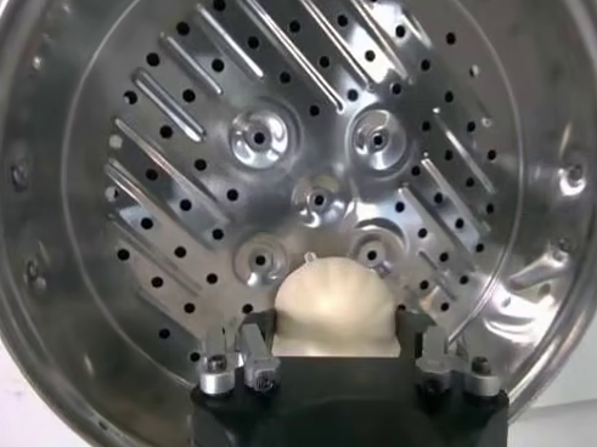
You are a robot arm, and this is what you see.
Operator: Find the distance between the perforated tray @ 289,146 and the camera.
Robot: I'd estimate 236 mm.
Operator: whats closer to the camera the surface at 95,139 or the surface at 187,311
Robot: The surface at 95,139 is closer.
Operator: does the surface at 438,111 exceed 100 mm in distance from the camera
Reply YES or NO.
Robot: YES
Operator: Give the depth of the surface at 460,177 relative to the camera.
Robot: It's roughly 259 mm from the lens.
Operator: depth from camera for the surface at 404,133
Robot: It's roughly 246 mm from the lens.
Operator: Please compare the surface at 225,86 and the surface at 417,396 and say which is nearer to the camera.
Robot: The surface at 417,396, I think.
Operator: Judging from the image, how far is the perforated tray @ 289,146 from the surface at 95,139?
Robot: Close to 102 mm.
